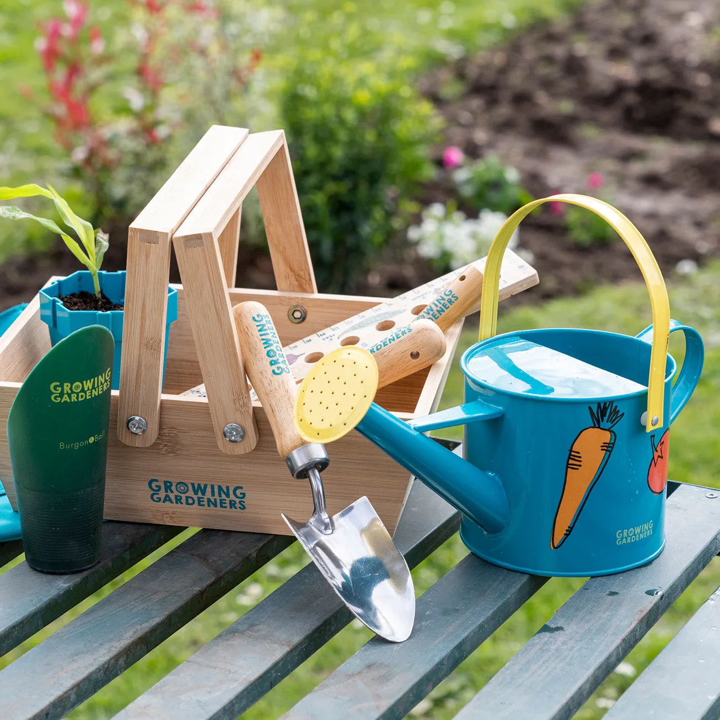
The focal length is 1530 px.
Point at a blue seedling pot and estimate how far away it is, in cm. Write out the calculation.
Pixel: (90, 317)
Edge pixels: (41, 300), (173, 322)
Apparent size = sqrt((173 - 41)^2 + (322 - 300)^2) = 134 px
Real size ≈ 9.3 cm
Depth = focal length * real size / apparent size = 1530 * 9.3 / 134 = 106.2 cm
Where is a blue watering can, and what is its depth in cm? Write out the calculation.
Pixel: (558, 430)
Edge pixels: (503, 566), (639, 235)
Apparent size = sqrt((639 - 503)^2 + (566 - 235)^2) = 358 px
Real size ≈ 22.2 cm
Depth = focal length * real size / apparent size = 1530 * 22.2 / 358 = 94.9 cm
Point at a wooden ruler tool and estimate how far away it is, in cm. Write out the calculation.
Pixel: (401, 319)
Edge pixels: (185, 394), (531, 267)
Apparent size = sqrt((531 - 185)^2 + (394 - 267)^2) = 369 px
Real size ≈ 26.0 cm
Depth = focal length * real size / apparent size = 1530 * 26.0 / 369 = 107.8 cm
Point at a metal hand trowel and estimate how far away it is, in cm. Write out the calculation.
Pixel: (306, 457)
Edge pixels: (260, 305), (395, 641)
Apparent size = sqrt((395 - 260)^2 + (641 - 305)^2) = 362 px
Real size ≈ 22.1 cm
Depth = focal length * real size / apparent size = 1530 * 22.1 / 362 = 93.4 cm
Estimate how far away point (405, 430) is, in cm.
92.1
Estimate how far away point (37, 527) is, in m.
0.95
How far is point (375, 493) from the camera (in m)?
0.98
